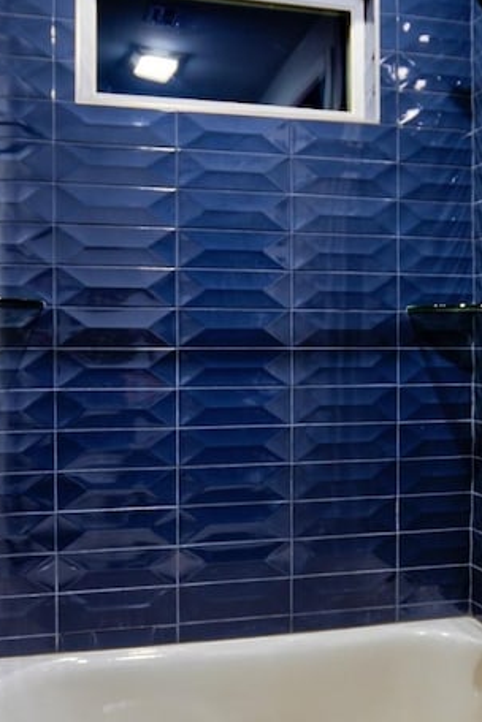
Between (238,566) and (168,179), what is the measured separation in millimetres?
1084

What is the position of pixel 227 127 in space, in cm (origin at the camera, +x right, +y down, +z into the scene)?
(-4, -65, 178)

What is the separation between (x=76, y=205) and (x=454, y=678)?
64.4 inches

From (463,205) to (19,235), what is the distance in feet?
4.25

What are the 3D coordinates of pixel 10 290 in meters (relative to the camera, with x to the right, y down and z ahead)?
(-0.60, -0.19, 1.68)

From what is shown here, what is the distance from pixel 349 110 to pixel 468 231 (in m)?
0.51

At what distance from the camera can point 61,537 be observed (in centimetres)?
178

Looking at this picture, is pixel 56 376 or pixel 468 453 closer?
pixel 56 376

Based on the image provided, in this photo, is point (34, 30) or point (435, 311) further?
point (435, 311)

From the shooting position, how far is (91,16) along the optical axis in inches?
67.1

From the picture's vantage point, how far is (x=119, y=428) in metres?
1.78

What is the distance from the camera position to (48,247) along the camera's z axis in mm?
1687

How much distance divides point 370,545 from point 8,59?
167cm

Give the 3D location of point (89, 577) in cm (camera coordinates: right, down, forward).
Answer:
(-40, 56, 181)

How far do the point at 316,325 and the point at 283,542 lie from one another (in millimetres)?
619

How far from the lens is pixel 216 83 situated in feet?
5.99

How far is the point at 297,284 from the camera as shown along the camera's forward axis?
1.88 meters

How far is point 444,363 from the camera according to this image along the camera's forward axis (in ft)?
6.66

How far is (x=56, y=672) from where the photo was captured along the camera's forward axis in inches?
68.8

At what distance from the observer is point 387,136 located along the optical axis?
192 cm
